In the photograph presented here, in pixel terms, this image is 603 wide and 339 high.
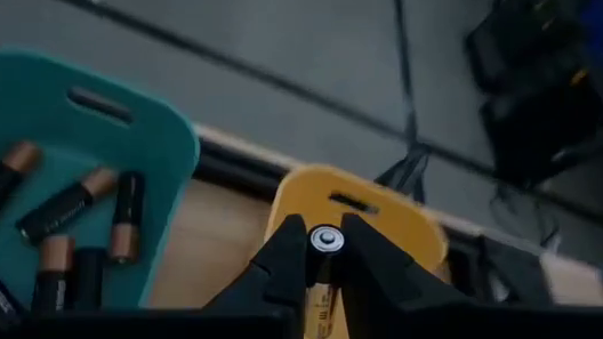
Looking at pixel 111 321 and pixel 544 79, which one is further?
pixel 544 79

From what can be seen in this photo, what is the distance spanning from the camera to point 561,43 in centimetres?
197.0

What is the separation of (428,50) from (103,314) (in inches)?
96.90

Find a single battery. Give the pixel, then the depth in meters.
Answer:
(323, 243), 0.092 meters

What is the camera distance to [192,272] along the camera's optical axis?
20.0 centimetres

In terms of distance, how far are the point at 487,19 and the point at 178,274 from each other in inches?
107.66

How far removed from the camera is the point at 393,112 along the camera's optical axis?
1798 millimetres

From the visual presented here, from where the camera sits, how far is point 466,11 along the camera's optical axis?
280.9 cm

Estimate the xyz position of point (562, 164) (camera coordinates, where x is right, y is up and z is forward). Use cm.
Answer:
(122.8, 2.2, 181.5)

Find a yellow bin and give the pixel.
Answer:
(369, 212)

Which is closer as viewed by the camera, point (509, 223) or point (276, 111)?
point (276, 111)

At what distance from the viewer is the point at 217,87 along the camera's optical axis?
4.571ft

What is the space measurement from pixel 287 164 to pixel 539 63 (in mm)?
2245

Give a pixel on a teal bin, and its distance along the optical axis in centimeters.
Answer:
(37,107), 17.1 centimeters

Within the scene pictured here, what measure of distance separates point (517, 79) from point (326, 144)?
4.388 feet

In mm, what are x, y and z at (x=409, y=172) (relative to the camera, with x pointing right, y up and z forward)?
(79, -2, 278)

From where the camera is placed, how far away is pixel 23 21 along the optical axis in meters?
1.15

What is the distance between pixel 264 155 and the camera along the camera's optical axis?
23.7 cm

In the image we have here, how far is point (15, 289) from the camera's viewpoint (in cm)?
15.7
